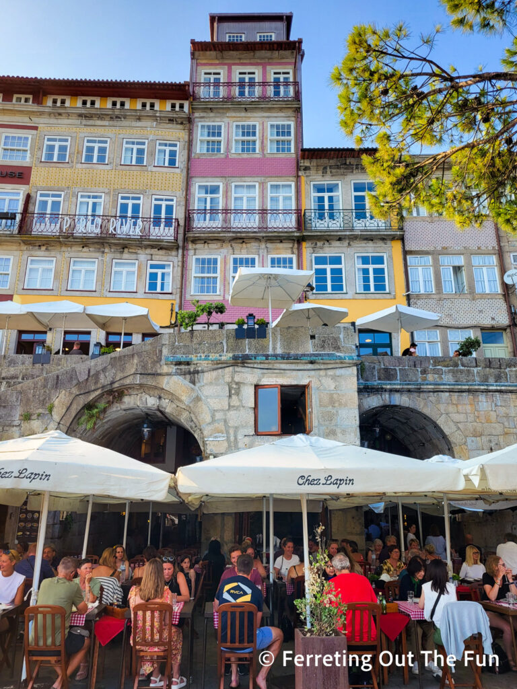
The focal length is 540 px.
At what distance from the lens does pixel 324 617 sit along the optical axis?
15.4ft

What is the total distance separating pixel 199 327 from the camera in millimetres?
18422

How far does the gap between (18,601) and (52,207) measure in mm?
17244

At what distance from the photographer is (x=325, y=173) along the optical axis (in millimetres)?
21266

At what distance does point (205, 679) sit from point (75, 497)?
12.7 feet

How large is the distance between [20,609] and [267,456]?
366 centimetres

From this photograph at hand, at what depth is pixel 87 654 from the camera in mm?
6195

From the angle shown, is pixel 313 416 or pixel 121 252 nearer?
pixel 313 416

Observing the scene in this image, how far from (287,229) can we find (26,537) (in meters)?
13.7

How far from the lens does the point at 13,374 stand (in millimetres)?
13078

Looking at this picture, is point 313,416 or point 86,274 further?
point 86,274

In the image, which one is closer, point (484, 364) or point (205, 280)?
point (484, 364)

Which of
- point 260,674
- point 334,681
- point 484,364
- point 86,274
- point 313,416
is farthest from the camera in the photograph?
point 86,274

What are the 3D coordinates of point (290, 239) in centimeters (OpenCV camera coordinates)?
(119, -392, 2027)

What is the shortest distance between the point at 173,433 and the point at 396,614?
1126cm

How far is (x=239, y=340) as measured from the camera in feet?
34.7

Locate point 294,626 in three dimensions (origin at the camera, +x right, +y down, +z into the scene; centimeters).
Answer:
(50, 390, 754)

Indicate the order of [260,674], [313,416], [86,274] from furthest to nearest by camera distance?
[86,274], [313,416], [260,674]

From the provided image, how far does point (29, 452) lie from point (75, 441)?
736 millimetres

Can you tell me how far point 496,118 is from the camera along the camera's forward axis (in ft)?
22.7

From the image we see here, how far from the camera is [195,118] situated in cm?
2189

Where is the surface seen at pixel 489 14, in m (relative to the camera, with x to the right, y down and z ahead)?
(2.64, -3.78, 6.24)

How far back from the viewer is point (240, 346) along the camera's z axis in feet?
34.6
